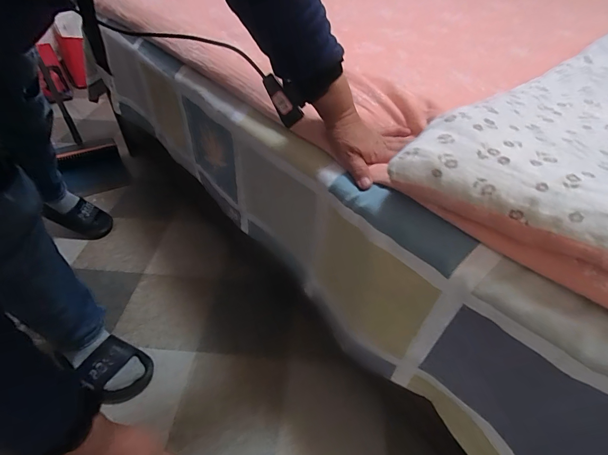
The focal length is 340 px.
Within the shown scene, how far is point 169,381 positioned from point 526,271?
28.37 inches

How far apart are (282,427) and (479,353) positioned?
0.469 m

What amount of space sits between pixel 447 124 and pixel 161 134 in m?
0.742

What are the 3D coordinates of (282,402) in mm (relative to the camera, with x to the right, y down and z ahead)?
(-45, 370, 723)

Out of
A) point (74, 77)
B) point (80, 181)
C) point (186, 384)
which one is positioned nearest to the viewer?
point (186, 384)

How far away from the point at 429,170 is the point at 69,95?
5.960ft

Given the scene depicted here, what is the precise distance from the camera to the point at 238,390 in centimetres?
74.7

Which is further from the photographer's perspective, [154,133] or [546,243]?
[154,133]

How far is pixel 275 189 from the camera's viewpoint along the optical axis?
0.558m

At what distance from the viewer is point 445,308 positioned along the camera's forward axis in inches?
15.03

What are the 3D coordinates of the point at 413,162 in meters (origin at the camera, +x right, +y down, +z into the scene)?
(0.113, -0.067, 0.352)

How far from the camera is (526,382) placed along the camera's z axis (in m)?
0.354

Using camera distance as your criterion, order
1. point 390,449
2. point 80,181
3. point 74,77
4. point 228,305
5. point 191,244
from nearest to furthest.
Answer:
point 390,449
point 228,305
point 191,244
point 80,181
point 74,77

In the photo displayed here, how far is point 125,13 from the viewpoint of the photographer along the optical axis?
76.8 cm

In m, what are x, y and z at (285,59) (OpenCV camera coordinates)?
(-0.022, -0.202, 0.412)

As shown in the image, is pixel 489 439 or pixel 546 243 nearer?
pixel 546 243

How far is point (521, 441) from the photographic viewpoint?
37.7 centimetres

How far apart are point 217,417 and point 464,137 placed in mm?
692

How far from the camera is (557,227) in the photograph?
28.1 cm

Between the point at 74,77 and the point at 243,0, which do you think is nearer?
the point at 243,0

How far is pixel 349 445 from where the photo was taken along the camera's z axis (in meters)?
0.656

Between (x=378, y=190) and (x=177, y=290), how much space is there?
0.683m

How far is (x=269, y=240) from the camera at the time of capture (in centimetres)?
69.1
